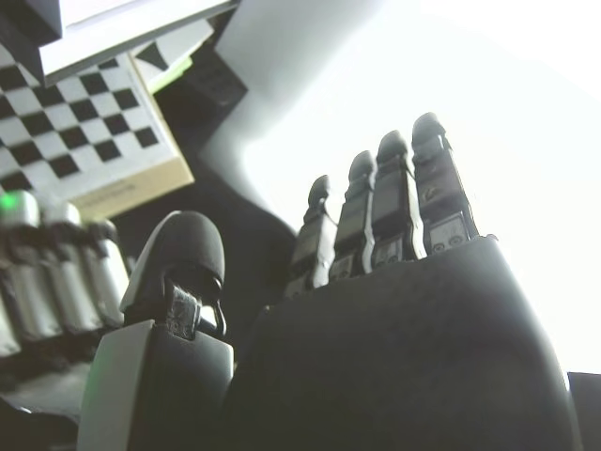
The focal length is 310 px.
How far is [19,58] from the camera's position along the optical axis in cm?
16.1
